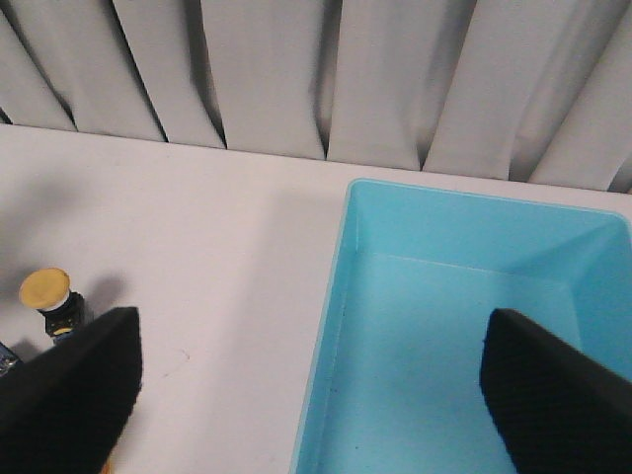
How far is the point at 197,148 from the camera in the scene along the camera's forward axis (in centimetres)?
60.5

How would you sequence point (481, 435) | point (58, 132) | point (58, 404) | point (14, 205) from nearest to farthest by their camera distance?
point (58, 404), point (481, 435), point (14, 205), point (58, 132)

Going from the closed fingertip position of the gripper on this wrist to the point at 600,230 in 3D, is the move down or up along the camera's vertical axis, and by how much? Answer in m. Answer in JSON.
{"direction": "up", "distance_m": 0.028}

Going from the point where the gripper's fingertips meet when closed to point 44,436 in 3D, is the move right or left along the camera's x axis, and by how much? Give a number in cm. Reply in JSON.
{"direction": "left", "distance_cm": 4.4}

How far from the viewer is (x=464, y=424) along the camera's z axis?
1.306 ft

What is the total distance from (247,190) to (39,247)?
225 mm

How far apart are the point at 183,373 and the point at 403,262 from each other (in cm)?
23.6

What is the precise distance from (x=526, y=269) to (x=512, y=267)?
14 mm

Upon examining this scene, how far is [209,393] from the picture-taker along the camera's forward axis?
417 millimetres

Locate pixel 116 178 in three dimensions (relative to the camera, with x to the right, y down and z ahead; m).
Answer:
(-0.240, -0.057, 0.574)

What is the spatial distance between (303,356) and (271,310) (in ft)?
0.188

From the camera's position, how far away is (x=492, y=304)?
46.5 centimetres

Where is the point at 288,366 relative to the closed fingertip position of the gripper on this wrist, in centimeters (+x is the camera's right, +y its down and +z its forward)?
(-2.8, 9.3, 31.4)

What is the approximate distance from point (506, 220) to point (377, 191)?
0.382ft

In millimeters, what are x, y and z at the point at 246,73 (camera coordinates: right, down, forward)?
(-74, -155, 491)

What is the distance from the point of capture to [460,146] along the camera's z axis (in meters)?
0.531

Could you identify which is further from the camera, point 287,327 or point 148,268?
point 148,268

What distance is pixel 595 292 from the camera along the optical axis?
42.8 cm

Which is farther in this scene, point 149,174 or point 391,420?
point 149,174

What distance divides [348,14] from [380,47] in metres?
0.042

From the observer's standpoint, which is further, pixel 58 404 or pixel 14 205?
pixel 14 205

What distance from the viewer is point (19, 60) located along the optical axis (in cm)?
52.9

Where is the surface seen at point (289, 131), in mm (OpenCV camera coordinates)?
(-34, -110, 559)

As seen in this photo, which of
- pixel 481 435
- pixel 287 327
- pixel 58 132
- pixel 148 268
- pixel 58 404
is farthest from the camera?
pixel 58 132

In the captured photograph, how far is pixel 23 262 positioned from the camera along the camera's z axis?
499 millimetres

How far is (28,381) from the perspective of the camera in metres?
0.079

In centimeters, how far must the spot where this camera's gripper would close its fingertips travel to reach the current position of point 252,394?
32.5
